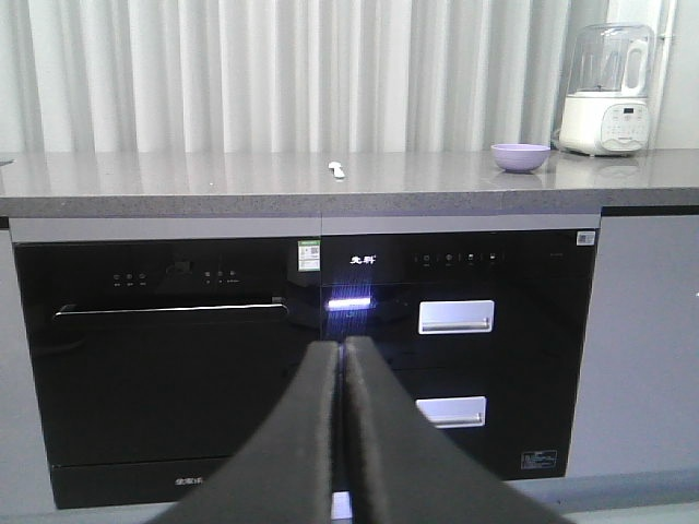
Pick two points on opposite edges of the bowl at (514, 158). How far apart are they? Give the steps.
Actual size ≈ 11.7 cm
Edges: (494, 158), (547, 158)
Size in pixels = 547 − 494 = 53 px
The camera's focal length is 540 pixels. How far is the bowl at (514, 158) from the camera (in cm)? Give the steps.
Distance from the camera = focal length × actual size / size in pixels = 540 × 11.7 / 53 = 119.2 cm
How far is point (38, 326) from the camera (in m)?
1.081
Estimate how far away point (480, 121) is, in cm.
168.6
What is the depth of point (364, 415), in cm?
8.7
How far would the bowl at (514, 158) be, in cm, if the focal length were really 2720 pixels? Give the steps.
Distance from the camera = focal length × actual size / size in pixels = 2720 × 11.7 / 53 = 600.5 cm
